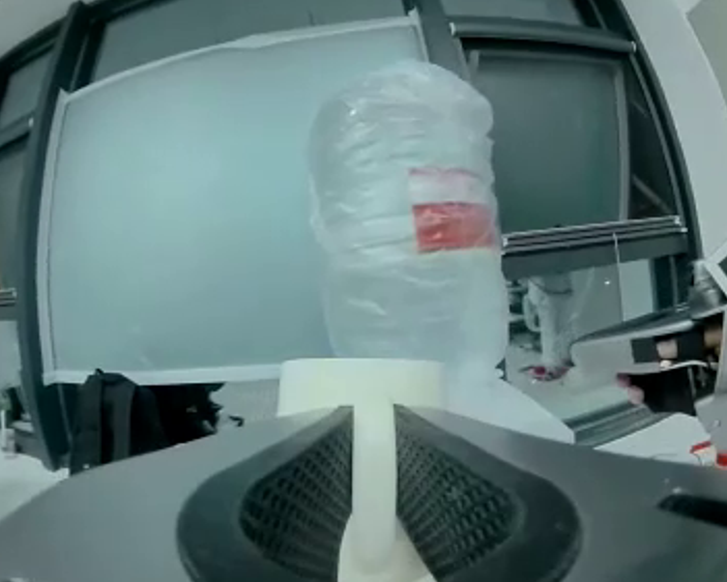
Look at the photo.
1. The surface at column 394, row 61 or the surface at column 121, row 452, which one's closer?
Pretty sure it's the surface at column 121, row 452.
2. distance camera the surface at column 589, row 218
Depth: 1026 mm.
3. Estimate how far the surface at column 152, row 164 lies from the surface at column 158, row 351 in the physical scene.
Just about 669 mm.
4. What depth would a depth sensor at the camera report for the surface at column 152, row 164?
About 957 mm from the camera.
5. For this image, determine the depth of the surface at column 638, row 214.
Roughly 1049 mm.
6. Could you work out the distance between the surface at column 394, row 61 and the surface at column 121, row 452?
Close to 1554 mm.
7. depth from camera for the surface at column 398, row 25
Somewhere near 916 mm.
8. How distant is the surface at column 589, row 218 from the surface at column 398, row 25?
My estimate is 1042 mm.
